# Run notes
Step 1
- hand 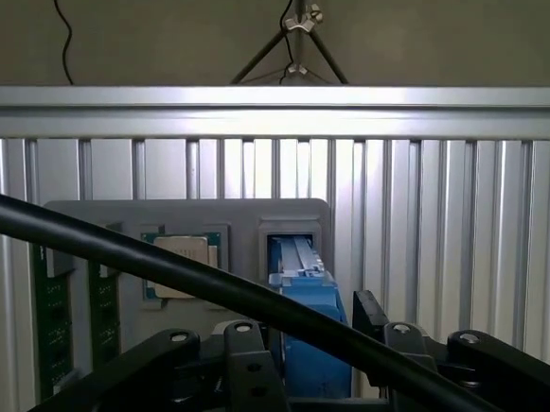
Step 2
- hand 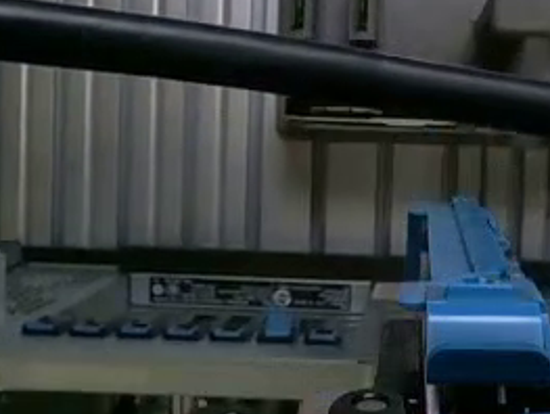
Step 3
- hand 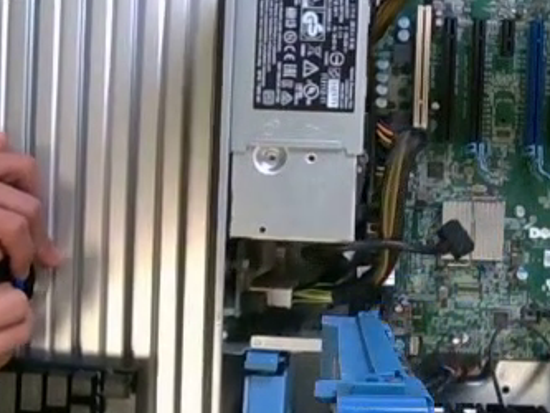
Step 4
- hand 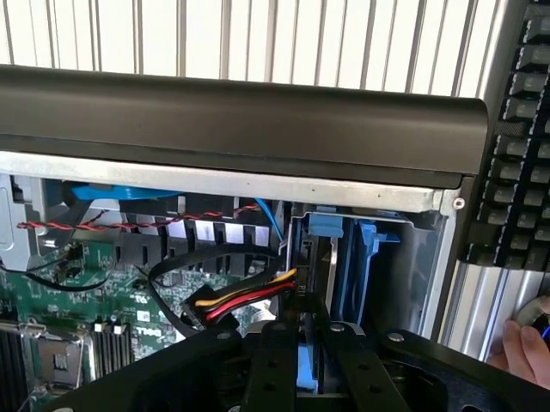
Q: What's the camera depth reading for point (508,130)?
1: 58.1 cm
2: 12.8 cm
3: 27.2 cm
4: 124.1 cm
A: 3: 27.2 cm
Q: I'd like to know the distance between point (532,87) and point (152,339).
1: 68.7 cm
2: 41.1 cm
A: 2: 41.1 cm
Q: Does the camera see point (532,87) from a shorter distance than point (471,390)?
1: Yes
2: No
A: 2: No
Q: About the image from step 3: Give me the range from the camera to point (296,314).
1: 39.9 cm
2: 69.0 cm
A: 1: 39.9 cm
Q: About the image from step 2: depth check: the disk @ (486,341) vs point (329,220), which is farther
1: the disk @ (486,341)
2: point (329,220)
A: 2: point (329,220)
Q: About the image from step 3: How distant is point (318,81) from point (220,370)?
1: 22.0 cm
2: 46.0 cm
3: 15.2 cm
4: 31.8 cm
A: 3: 15.2 cm
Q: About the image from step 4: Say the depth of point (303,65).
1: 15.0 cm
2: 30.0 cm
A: 2: 30.0 cm
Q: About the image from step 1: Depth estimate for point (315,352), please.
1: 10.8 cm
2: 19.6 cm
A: 1: 10.8 cm
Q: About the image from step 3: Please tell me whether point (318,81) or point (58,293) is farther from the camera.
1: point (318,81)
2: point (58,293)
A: 2: point (58,293)
